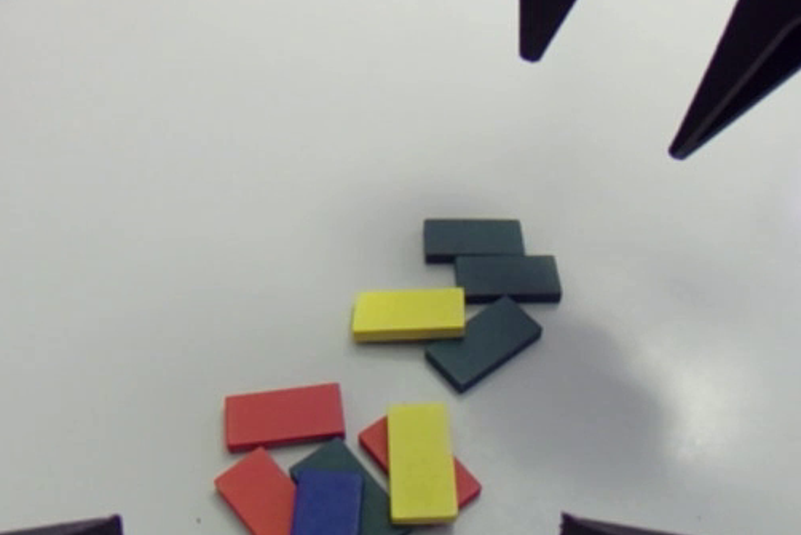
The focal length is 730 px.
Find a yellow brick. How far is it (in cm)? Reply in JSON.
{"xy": [399, 315], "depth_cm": 27.4}
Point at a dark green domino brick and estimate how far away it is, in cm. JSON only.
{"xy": [505, 331], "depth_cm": 26.9}
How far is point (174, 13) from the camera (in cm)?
45.1
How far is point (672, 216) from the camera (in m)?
0.31
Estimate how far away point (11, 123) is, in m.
0.39
